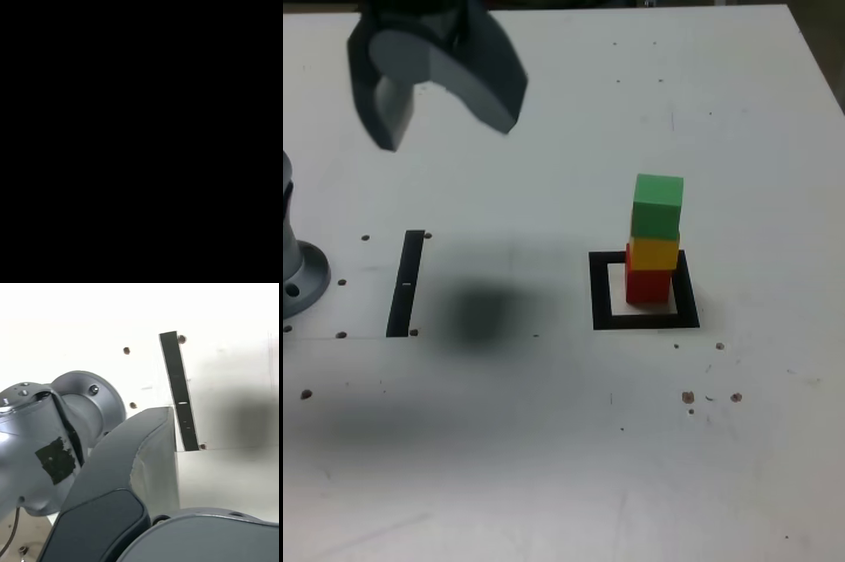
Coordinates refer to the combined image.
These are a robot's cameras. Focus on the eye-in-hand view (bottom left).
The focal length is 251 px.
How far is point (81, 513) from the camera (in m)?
0.069
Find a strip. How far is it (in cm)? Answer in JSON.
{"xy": [179, 387], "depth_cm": 29.2}
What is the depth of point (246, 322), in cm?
24.7
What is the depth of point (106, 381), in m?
0.303
